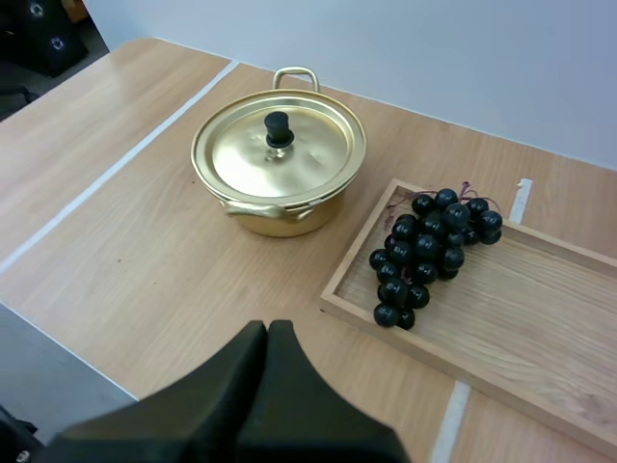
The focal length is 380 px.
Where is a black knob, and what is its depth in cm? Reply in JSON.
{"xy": [280, 137], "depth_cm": 35.2}
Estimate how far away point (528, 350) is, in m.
0.303
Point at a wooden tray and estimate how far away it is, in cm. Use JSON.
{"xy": [522, 327], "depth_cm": 31.4}
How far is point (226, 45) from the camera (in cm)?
58.4
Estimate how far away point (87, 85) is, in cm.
57.5
